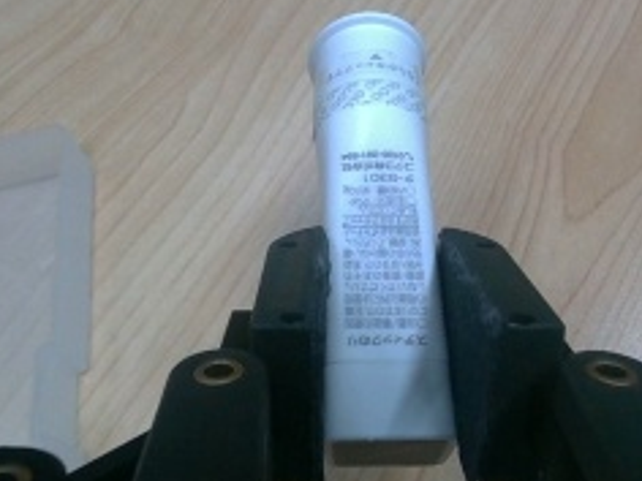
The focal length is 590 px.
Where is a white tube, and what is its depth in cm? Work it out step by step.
Location: (376, 191)
Edge pixels: (328, 240), (437, 236)
Span in pixels = √((437 − 328)² + (240 − 236)²) = 109 px
True span ≈ 1.9 cm
Distance from the camera = focal length × true span / span in pixels = 590 × 1.9 / 109 = 10.3 cm
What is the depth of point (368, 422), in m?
0.09
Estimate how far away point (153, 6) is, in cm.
23.0
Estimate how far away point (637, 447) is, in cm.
6.0
